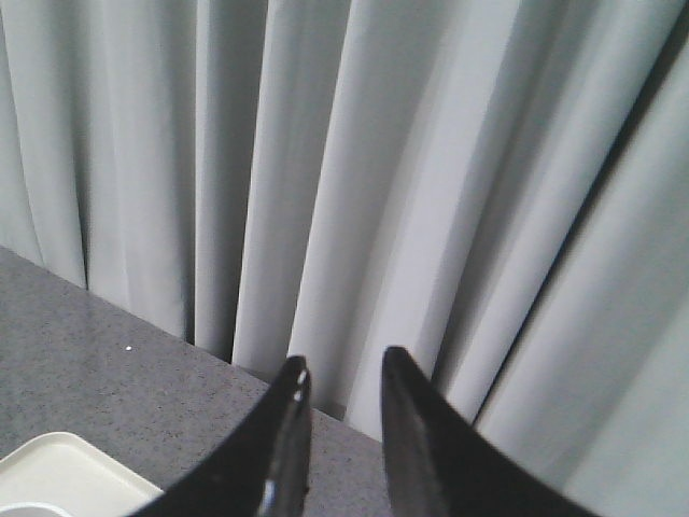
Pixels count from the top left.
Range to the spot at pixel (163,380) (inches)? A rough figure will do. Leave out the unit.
27
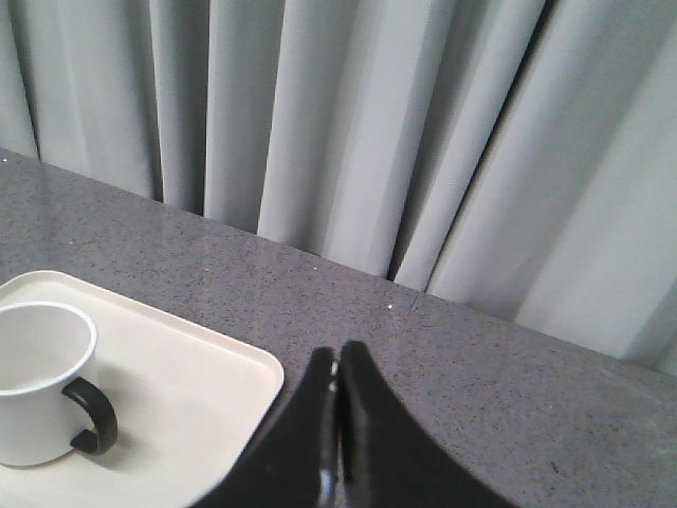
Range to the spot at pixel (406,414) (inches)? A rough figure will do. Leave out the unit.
3
